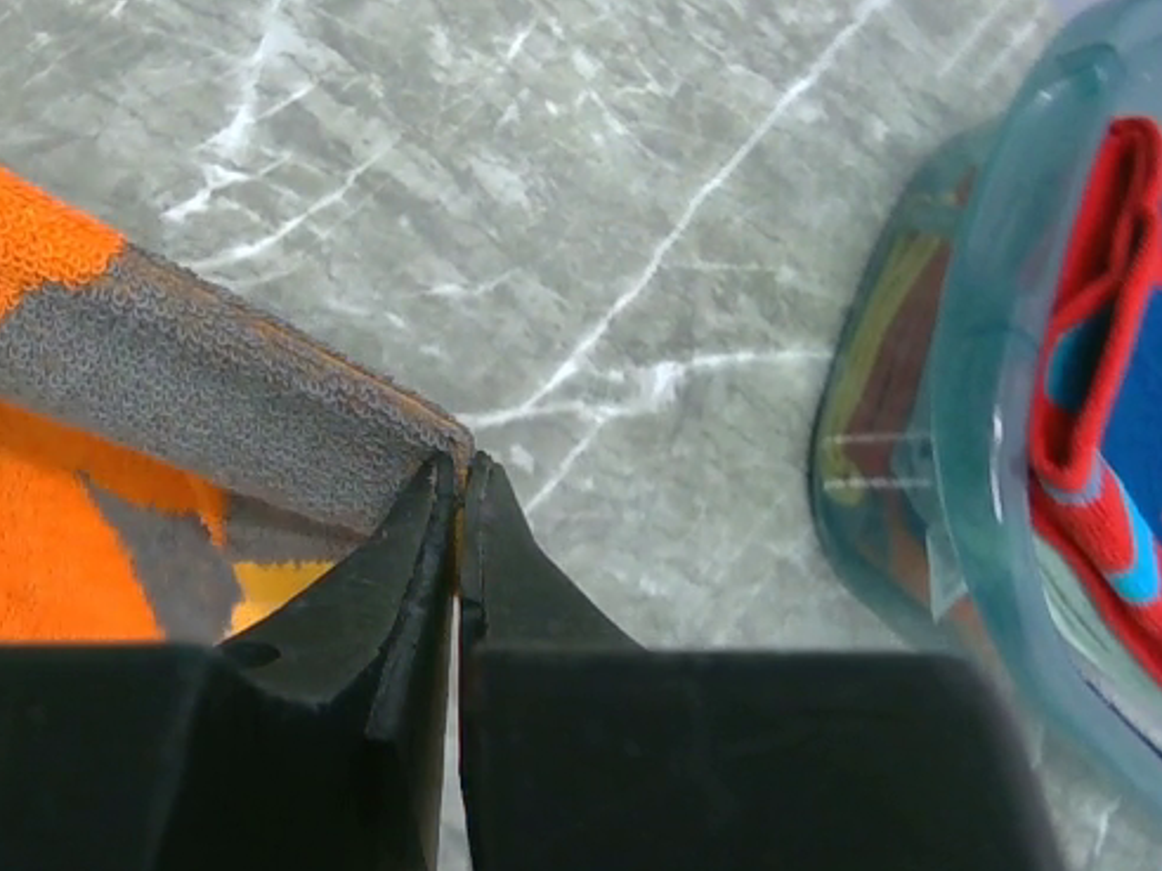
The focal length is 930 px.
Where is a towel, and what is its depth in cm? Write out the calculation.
Pixel: (1130, 428)
Edges: (1131, 119), (1131, 652)
Apparent size = 652 - 119 = 533 px
Actual size ≈ 16.3 cm
Depth = focal length × actual size / apparent size = 930 × 16.3 / 533 = 28.4 cm
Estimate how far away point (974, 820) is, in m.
0.030
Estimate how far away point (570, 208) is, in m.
0.266
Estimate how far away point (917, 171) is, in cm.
35.1
